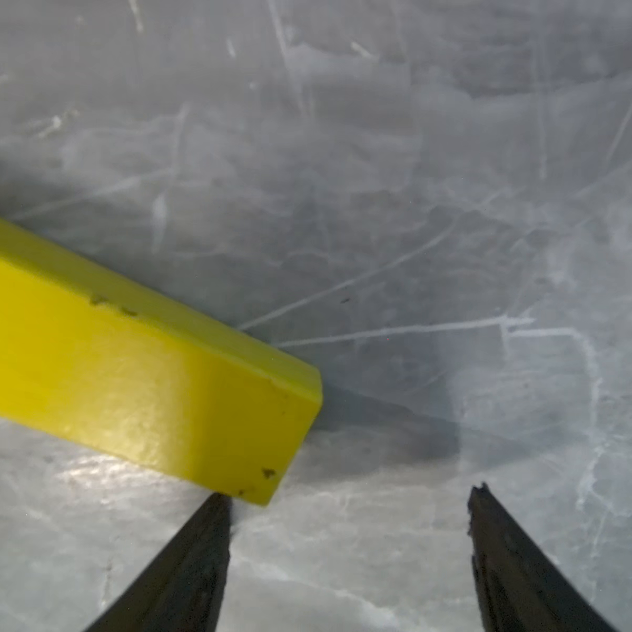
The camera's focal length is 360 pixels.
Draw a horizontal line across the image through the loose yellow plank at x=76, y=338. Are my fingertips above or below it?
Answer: below
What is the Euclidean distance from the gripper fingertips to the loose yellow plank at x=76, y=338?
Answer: 0.075 meters
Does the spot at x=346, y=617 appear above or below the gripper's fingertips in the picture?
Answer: below
